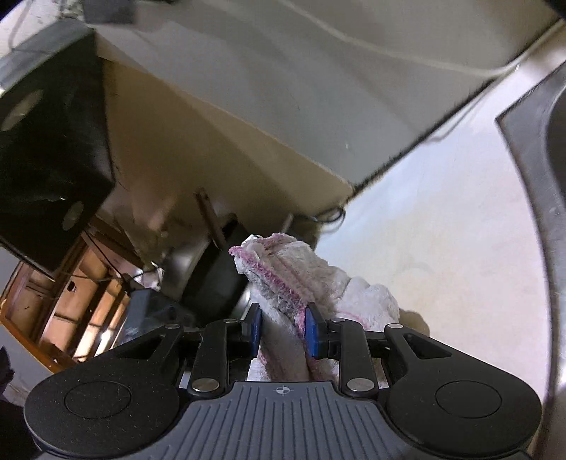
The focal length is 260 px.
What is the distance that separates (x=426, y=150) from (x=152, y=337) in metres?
0.38

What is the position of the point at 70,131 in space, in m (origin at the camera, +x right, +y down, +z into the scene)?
(-0.584, -0.311, 0.511)

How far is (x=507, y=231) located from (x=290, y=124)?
0.40 m

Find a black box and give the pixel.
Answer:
[49,148]

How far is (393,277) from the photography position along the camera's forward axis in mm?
260

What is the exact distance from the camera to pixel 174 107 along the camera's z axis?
49.4 cm

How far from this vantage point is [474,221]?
18.4 cm

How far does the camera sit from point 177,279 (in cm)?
46.7

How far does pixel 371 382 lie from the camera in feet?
0.18

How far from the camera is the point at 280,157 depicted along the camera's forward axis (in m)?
0.52

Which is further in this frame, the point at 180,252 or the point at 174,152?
the point at 174,152

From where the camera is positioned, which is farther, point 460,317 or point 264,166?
point 264,166

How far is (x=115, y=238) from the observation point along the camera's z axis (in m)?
1.43

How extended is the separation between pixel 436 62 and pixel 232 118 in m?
0.39

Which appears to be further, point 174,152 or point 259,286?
point 174,152

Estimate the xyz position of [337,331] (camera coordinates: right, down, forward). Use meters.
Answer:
(0.021, 0.033, 0.095)

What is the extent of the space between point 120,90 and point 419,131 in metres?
0.66

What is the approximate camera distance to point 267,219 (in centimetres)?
71.3
